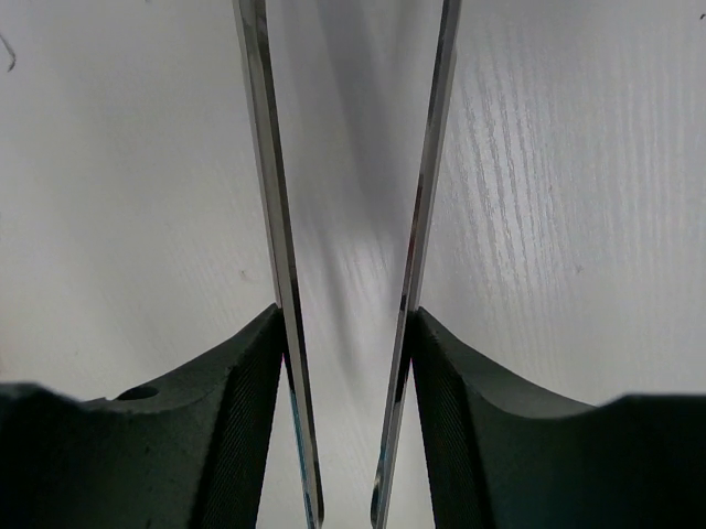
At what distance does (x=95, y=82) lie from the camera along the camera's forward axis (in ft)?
0.525

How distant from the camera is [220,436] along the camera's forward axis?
0.258ft

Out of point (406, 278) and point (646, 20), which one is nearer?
point (646, 20)

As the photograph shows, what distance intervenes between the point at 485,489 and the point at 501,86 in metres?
0.133

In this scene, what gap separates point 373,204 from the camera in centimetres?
17.3

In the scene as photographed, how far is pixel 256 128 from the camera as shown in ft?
0.534

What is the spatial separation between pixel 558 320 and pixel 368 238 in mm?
92

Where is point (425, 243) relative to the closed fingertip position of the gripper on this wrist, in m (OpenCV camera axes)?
(0.032, -0.027, 0.029)

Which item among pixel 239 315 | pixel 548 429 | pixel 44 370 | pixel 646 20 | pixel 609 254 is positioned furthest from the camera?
pixel 44 370

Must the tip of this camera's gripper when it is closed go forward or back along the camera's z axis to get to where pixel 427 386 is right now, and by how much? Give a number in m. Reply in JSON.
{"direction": "back", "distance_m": 0.032}

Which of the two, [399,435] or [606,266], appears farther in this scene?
[399,435]

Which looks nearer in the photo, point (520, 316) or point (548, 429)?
point (548, 429)

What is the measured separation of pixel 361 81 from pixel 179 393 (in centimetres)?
12.1

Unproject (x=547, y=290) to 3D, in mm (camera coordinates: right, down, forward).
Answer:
(82, 11, 183)

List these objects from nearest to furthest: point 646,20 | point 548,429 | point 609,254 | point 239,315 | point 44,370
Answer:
point 548,429 → point 646,20 → point 609,254 → point 239,315 → point 44,370

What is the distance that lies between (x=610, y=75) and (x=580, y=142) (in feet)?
0.076

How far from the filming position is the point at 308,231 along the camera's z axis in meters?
0.180

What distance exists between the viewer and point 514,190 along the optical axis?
0.166 metres

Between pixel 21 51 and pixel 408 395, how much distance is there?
0.704 feet

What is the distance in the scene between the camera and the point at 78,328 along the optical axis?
21.2 centimetres

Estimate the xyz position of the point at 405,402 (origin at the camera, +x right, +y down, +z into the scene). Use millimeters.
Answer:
(25, 69, 216)

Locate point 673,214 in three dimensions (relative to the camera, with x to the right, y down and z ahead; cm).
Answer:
(12.3, -1.9, 16.5)

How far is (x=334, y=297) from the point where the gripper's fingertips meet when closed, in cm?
4.4

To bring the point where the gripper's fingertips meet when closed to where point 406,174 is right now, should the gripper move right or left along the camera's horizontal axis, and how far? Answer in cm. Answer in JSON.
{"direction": "right", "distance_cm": 2.3}

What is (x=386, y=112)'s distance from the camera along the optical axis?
15.7 centimetres

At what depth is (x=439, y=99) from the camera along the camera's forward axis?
153 mm

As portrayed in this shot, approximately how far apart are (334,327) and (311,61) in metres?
0.112
